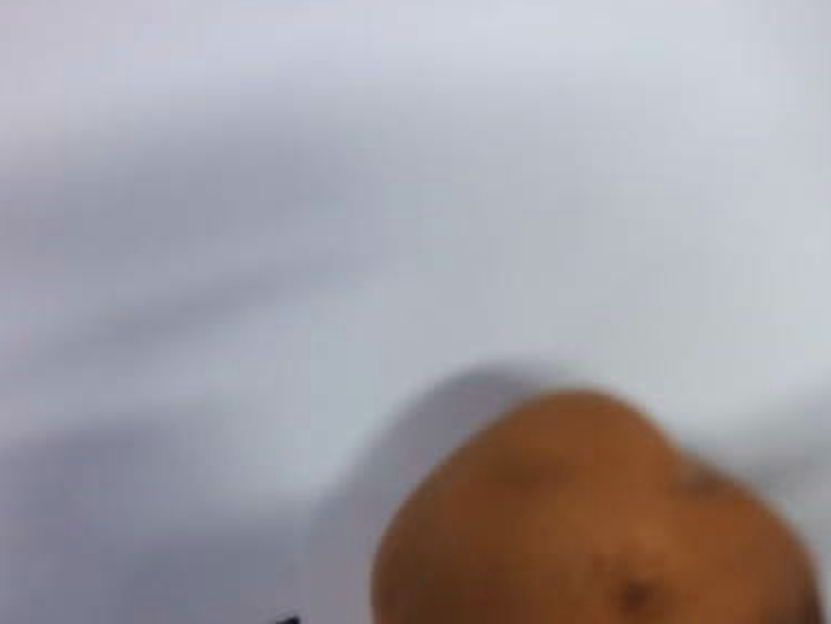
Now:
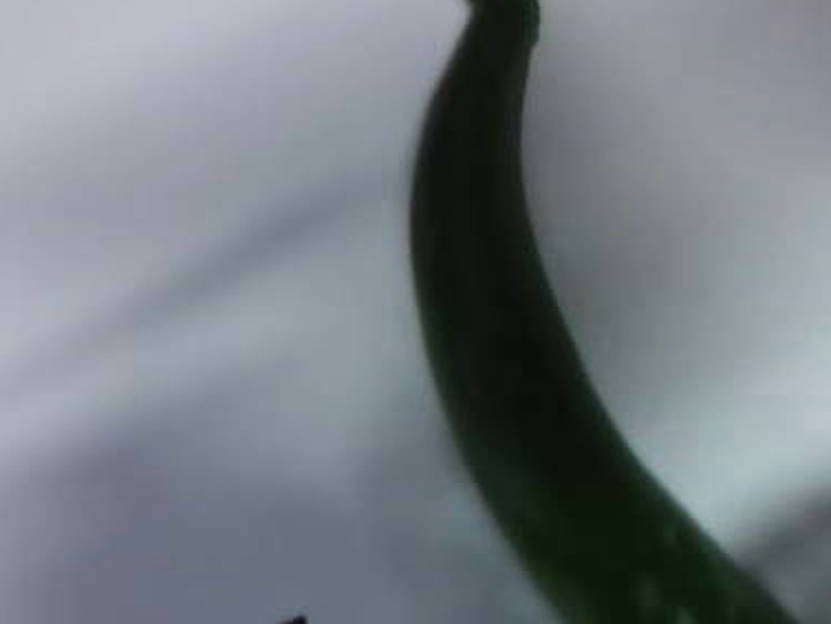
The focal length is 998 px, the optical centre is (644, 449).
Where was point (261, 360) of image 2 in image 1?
out of view
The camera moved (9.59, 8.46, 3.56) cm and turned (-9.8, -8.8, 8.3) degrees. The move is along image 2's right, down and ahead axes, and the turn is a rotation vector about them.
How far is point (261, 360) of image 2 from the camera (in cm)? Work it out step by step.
Match in image 1: out of view, so can't triangulate
Depth ~ 15.7 cm
